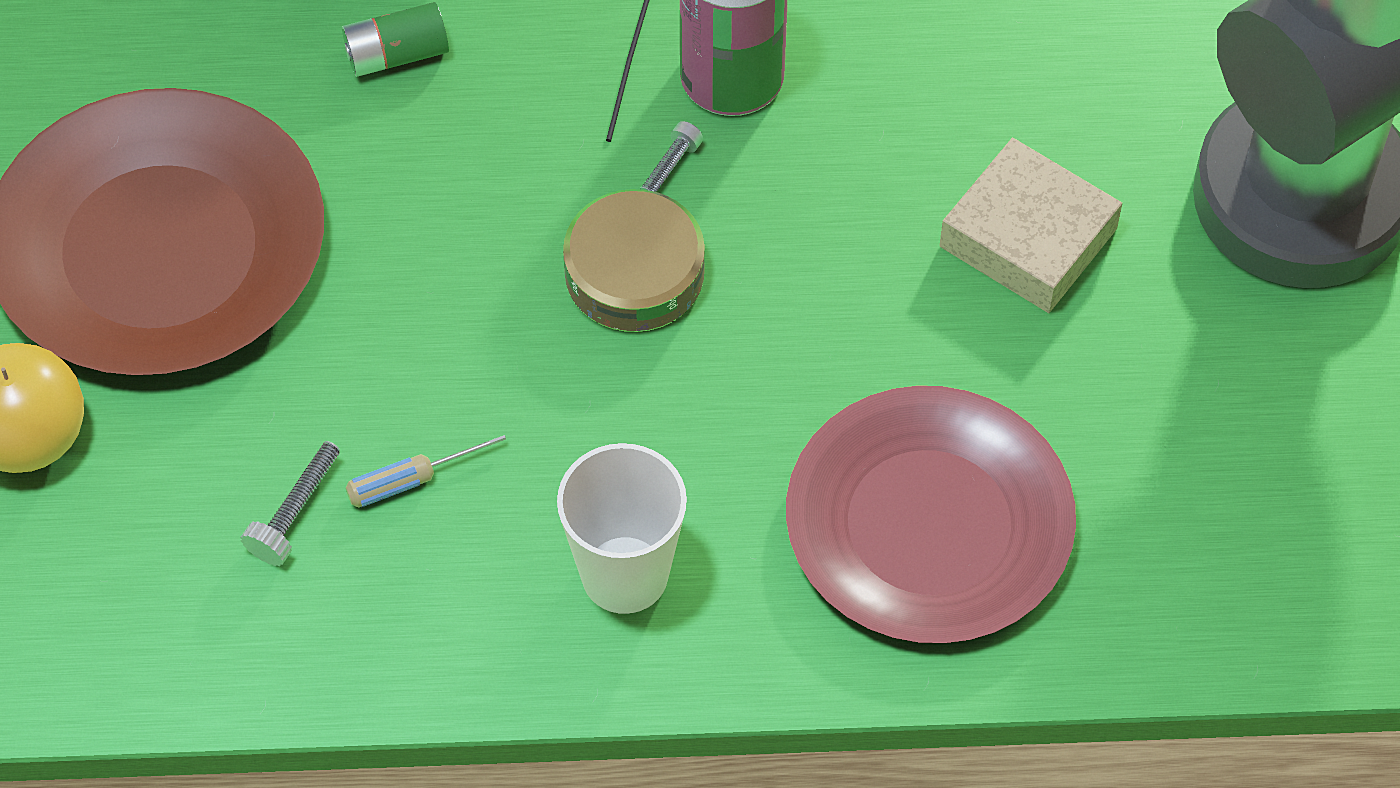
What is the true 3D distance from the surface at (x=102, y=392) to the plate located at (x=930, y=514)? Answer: A straight line from the surface at (x=102, y=392) to the plate located at (x=930, y=514) would be 0.50m long.
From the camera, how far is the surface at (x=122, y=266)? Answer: From the lens, the surface at (x=122, y=266) is about 1.97m away.
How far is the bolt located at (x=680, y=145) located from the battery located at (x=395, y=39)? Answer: Between the bolt located at (x=680, y=145) and the battery located at (x=395, y=39), the distance is 0.19m.
